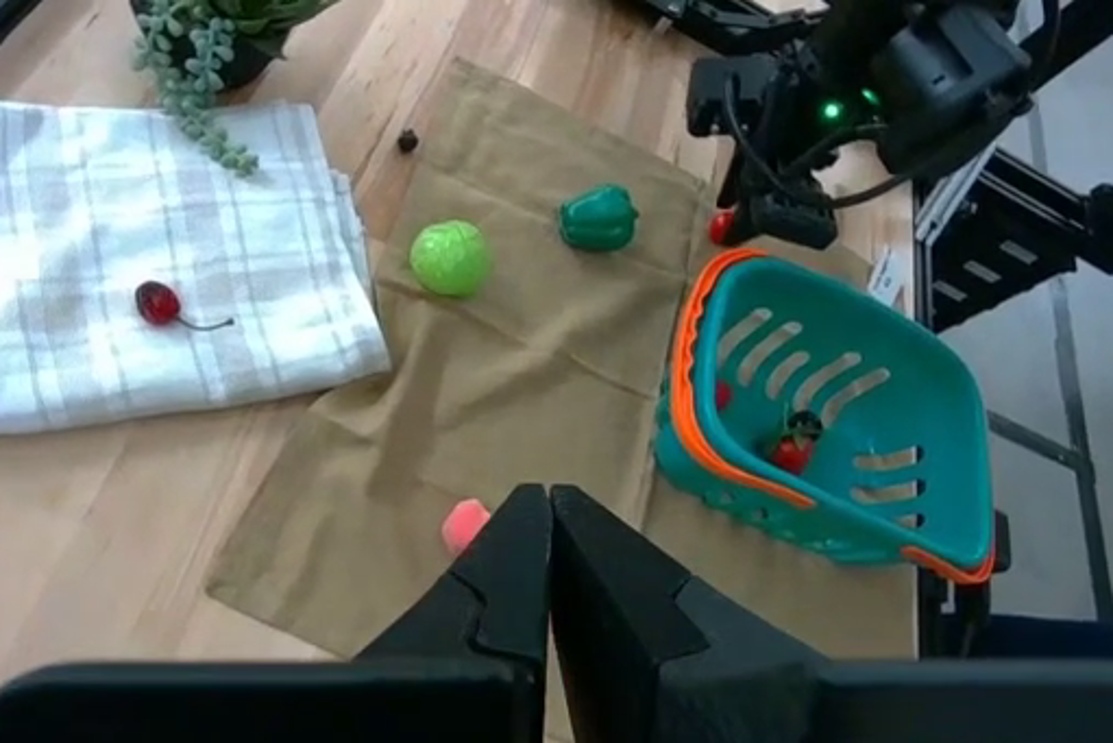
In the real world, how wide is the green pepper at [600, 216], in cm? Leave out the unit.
5.3
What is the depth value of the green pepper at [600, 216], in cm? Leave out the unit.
50.5
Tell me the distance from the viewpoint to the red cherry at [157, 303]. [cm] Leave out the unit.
37.6
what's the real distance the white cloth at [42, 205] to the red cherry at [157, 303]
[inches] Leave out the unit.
3.4
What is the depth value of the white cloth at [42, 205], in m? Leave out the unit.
0.383
